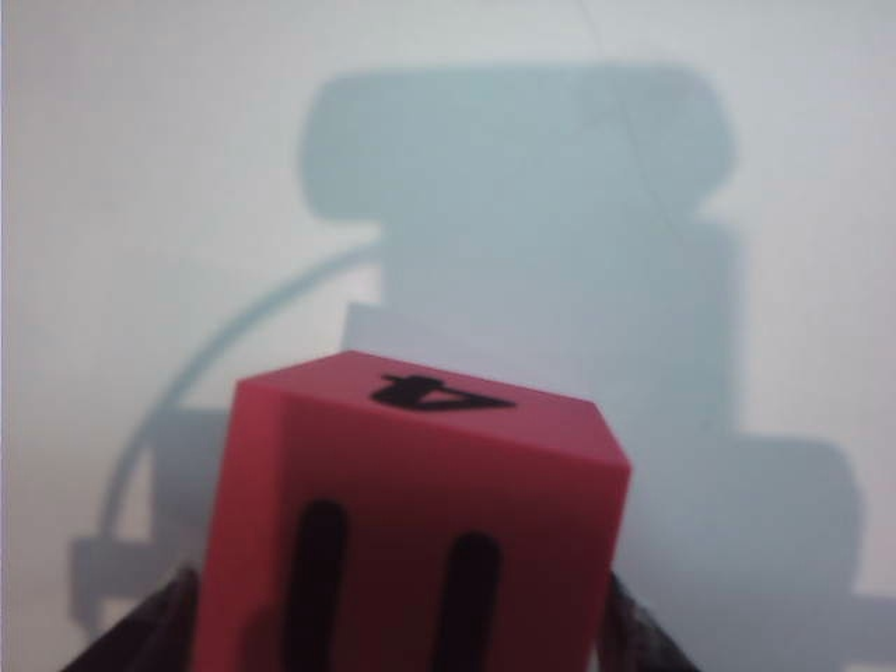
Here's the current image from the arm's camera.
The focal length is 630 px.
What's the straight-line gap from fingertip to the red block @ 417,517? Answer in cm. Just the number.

2.0

